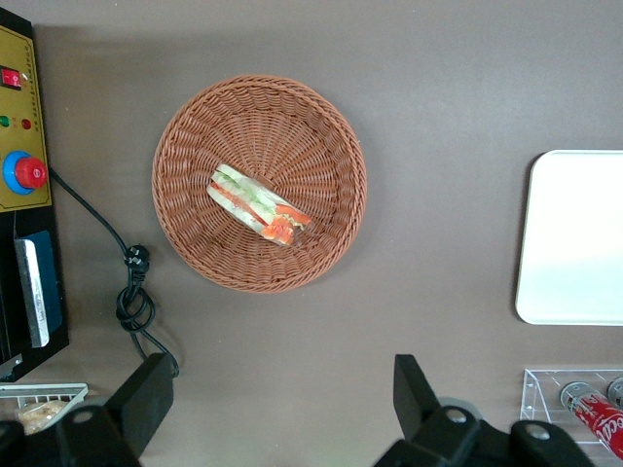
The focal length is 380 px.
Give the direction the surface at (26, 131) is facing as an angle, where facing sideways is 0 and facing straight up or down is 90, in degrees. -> 3
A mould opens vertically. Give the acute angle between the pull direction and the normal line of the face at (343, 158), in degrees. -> 62
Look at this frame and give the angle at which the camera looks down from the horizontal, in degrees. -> 79
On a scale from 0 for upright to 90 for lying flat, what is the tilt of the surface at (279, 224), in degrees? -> 21
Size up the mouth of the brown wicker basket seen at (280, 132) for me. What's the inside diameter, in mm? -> 273
